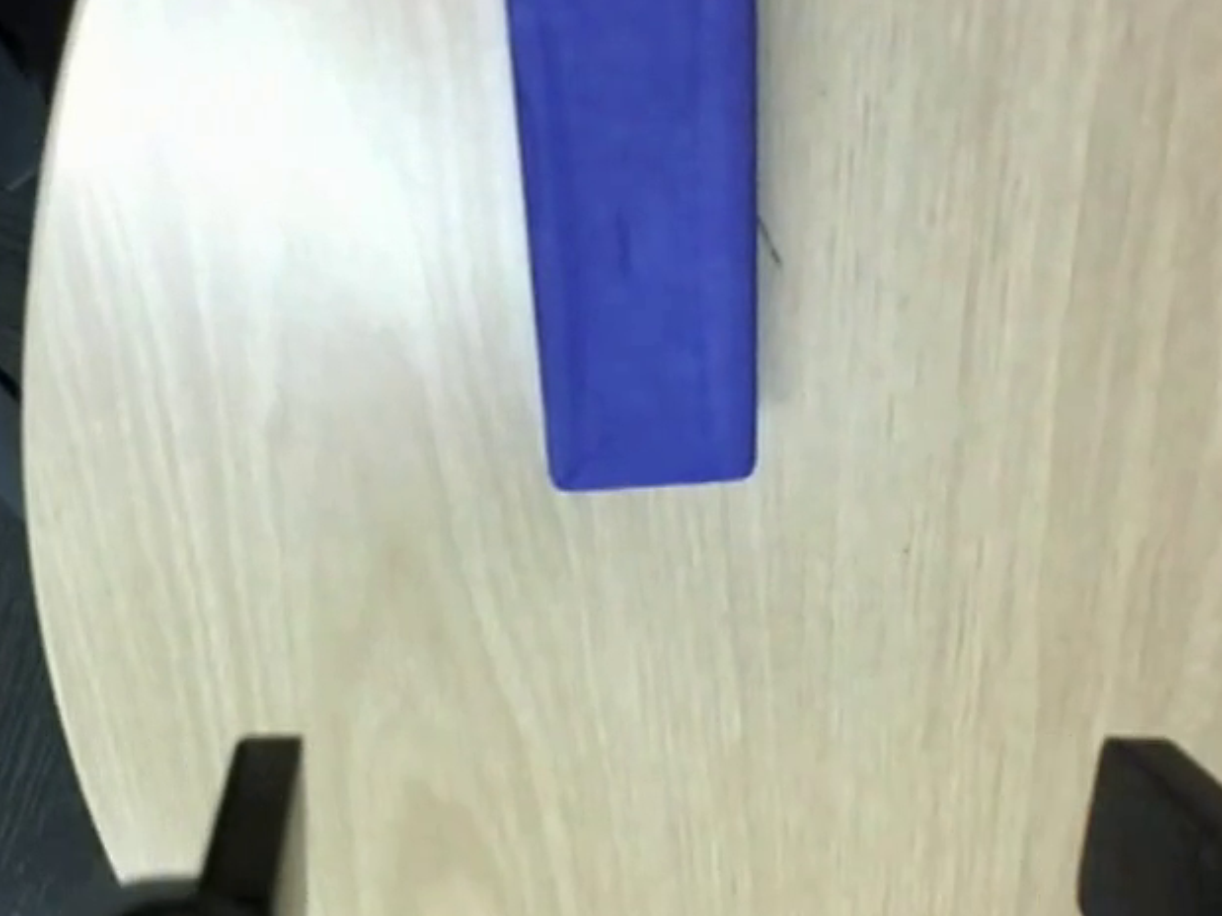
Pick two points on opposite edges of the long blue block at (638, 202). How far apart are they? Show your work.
True size ≈ 5.1 cm
Opposite edges: (522, 204), (754, 202)
Size in the image = sqrt((754 - 522)^2 + (204 - 202)^2) = 232 px
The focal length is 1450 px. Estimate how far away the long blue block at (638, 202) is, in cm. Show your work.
Distance from the camera = focal length * true size / size in the image = 1450 * 5.1 / 232 = 31.9 cm
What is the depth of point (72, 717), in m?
0.432
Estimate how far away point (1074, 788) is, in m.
0.426
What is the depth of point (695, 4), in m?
0.295
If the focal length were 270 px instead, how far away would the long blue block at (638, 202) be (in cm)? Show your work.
Distance from the camera = focal length * true size / size in the image = 270 * 5.1 / 232 = 5.9 cm
